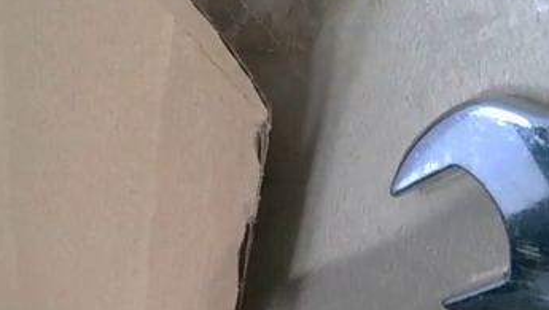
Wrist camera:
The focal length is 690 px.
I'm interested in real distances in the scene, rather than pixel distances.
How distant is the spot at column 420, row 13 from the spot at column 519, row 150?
28mm.
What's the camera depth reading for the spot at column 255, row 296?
161mm.
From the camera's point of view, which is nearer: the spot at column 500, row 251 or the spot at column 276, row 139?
The spot at column 500, row 251.
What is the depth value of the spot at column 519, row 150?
99mm.
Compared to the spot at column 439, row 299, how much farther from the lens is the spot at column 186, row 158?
46mm.
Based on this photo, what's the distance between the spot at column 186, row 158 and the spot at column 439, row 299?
73mm.
